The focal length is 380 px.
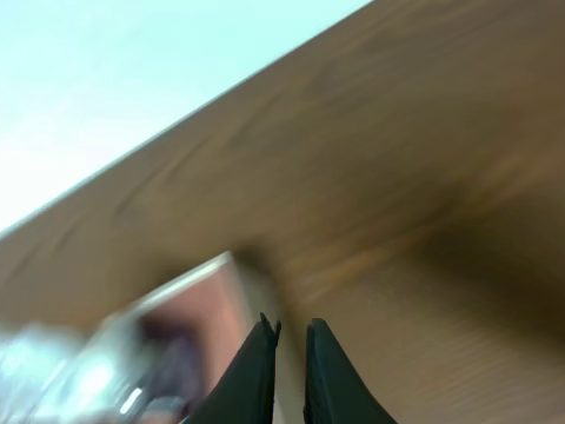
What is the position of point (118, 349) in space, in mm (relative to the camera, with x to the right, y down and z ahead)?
(-129, 108, 302)

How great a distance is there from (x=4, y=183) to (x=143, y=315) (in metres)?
0.39

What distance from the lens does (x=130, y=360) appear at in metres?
0.30

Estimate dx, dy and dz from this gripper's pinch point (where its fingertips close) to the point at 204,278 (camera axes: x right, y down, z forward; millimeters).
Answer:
(-72, 26, 252)

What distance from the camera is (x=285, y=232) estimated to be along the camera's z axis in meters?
0.43

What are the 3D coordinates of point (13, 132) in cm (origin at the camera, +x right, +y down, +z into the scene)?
(-36.1, -10.7, 51.6)

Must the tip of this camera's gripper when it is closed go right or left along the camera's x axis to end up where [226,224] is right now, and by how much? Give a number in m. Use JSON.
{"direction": "left", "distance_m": 0.069}

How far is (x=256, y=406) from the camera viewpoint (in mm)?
64

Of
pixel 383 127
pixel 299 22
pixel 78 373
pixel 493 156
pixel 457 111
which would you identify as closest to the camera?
pixel 78 373

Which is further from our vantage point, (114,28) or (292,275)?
(114,28)

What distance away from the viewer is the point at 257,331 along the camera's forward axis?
0.09m

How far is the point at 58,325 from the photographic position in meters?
0.51

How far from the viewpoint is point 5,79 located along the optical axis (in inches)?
18.07

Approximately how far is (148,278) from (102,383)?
199 mm

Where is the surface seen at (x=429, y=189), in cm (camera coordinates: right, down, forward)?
(14.8, -2.3, 38.1)

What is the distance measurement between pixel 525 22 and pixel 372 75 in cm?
17.5

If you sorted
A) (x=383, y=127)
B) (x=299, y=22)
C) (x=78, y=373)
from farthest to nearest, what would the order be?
(x=299, y=22), (x=383, y=127), (x=78, y=373)

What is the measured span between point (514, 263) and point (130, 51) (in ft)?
1.60

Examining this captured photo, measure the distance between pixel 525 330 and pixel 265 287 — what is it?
23.3 centimetres

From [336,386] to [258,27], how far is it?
52.7 cm

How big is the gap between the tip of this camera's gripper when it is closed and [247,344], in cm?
2.0

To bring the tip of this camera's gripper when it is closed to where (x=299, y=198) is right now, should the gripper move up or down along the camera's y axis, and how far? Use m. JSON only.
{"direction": "up", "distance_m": 0.050}

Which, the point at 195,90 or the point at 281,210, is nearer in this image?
the point at 281,210

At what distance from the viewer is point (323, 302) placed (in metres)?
0.38

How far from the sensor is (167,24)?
46.8cm

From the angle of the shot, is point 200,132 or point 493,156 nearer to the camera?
point 493,156

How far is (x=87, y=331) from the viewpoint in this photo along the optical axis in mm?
482
